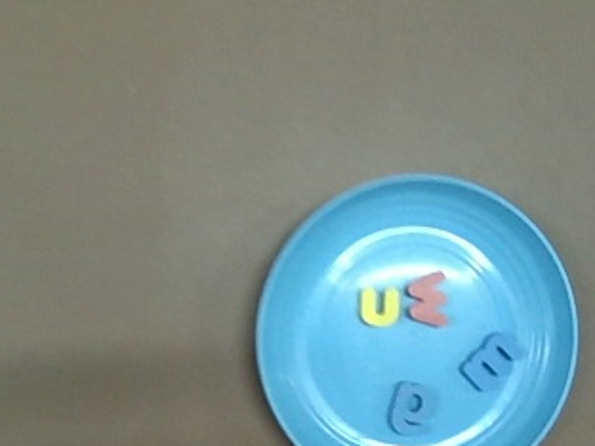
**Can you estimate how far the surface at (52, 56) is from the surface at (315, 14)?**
6.4 in

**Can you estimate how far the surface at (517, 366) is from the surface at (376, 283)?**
4.2 in

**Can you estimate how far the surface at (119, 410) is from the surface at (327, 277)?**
6.0 in

